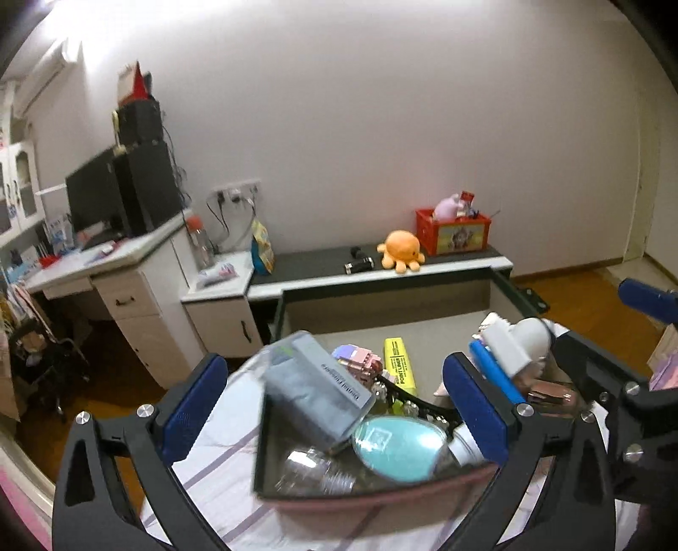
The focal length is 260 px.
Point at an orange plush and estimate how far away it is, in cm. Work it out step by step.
Pixel: (401, 246)
Edge pixels: (382, 258), (419, 246)
Size in pixels = √((419 - 382)² + (258 - 246)²) = 39 px
True size ≈ 16.1 cm
Depth = focal length · true size / size in pixels = 260 · 16.1 / 39 = 107.3 cm
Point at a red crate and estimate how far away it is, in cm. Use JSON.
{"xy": [465, 234], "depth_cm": 107.3}
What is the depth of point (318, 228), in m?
1.248
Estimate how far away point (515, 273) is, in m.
1.460
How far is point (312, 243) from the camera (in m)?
1.288
